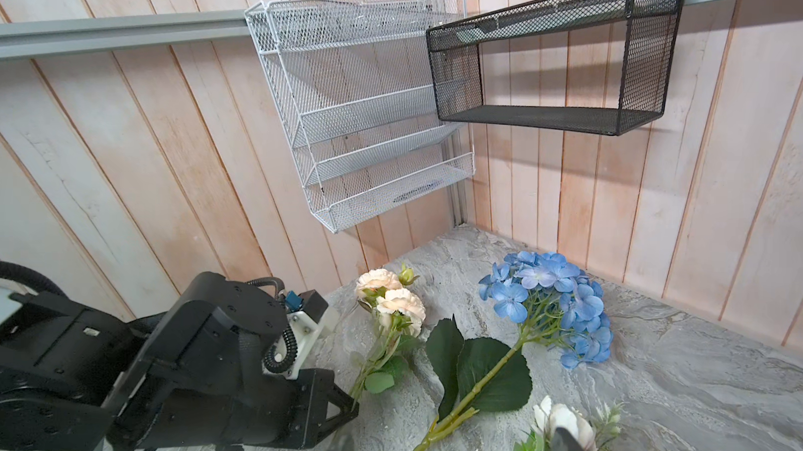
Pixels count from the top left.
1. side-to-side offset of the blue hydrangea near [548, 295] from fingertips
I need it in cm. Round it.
right: 12 centimeters
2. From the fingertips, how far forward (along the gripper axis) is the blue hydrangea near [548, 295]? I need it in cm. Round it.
26 centimeters
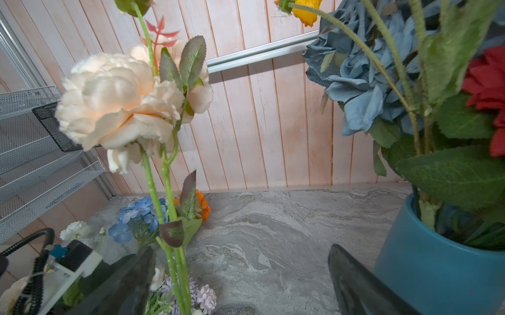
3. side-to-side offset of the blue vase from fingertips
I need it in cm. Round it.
right: 17 centimeters
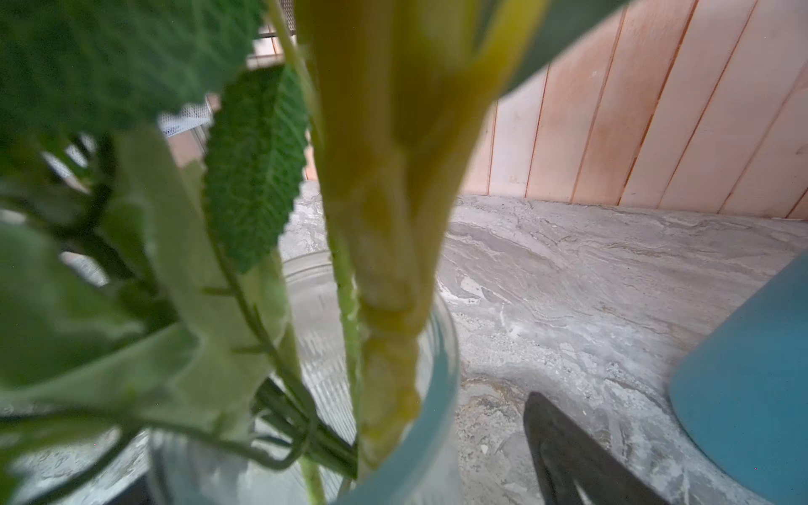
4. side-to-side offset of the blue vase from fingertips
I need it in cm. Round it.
right: 22 centimeters
